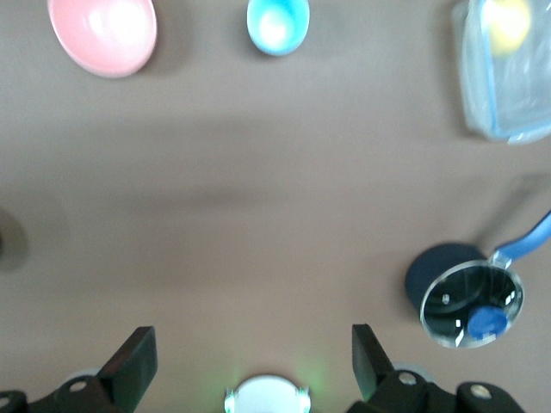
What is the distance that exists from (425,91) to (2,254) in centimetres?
78.8

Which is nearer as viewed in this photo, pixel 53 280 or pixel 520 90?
pixel 520 90

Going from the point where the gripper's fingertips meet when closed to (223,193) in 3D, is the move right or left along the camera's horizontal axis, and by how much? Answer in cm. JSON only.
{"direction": "left", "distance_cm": 8.2}

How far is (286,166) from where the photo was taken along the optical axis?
0.555 m

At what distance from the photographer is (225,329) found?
0.670m

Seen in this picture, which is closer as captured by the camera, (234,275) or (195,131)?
(195,131)

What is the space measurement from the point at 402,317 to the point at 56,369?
0.734 m

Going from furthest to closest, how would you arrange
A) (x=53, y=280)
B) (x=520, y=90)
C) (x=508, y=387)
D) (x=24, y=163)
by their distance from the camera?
1. (x=508, y=387)
2. (x=53, y=280)
3. (x=24, y=163)
4. (x=520, y=90)

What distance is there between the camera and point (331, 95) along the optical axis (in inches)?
20.32

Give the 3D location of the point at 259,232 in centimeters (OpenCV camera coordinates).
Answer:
(-3.2, 4.4, 59.6)

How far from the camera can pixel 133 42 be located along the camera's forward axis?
0.476 m

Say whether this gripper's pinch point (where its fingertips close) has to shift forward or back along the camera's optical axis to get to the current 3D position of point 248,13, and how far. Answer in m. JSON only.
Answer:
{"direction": "forward", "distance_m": 0.268}

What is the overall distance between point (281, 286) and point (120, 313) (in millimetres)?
324

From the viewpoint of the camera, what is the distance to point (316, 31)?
0.485 metres

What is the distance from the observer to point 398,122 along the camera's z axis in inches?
20.93

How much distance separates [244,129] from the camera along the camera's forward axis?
1.750 ft

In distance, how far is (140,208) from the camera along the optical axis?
0.578 meters

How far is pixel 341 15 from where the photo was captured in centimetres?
47.8

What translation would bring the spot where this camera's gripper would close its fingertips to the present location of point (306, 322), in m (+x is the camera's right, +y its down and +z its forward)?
(0.069, 0.169, 0.502)

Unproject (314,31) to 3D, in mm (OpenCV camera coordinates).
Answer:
(54, -259, 485)

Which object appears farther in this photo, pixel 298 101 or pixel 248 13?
pixel 298 101

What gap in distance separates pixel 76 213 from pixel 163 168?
18.2cm

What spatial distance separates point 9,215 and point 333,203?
568mm

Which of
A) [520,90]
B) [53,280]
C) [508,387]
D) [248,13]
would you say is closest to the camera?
[248,13]

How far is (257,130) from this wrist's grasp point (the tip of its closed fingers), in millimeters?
414

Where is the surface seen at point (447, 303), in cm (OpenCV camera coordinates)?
(29.0, 16.3, 56.5)

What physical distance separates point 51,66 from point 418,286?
2.261 feet
